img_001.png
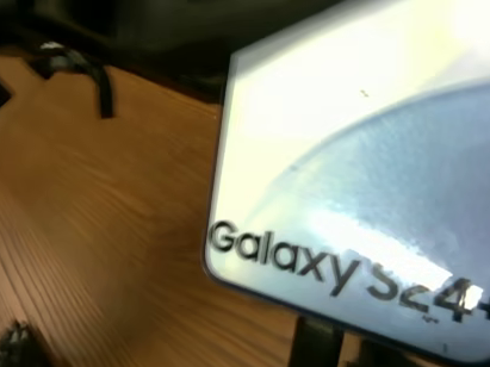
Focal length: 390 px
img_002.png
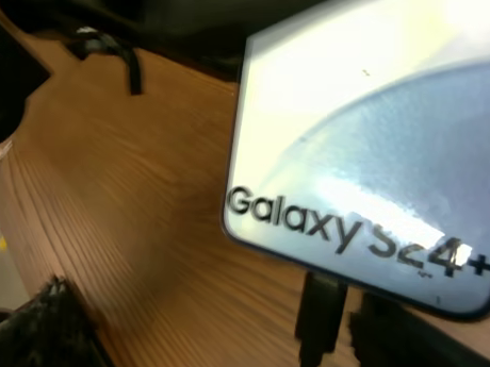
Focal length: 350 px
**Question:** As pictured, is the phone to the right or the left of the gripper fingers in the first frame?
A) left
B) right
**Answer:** B)

